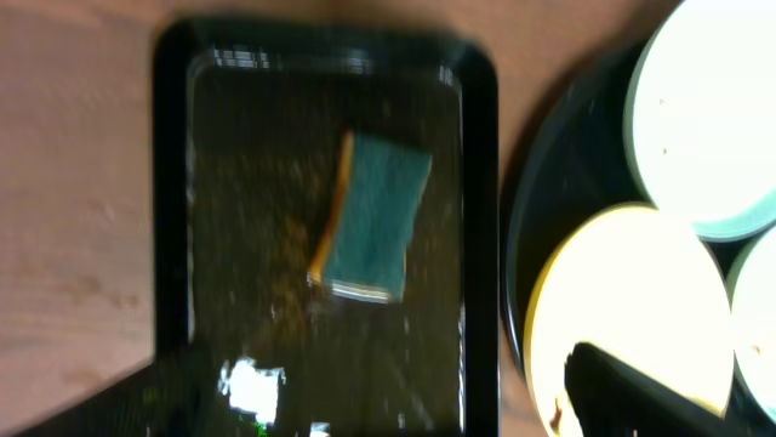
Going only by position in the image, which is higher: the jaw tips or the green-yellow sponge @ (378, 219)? In the image, the green-yellow sponge @ (378, 219) appears higher than the jaw tips.
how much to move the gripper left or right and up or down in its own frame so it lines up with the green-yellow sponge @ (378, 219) To line the gripper up with the green-yellow sponge @ (378, 219) in its own frame, it should move 7 mm left and 29 mm down.
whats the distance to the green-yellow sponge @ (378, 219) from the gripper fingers The distance separating the green-yellow sponge @ (378, 219) from the fingertips is 138 mm.
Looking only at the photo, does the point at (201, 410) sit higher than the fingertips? No.
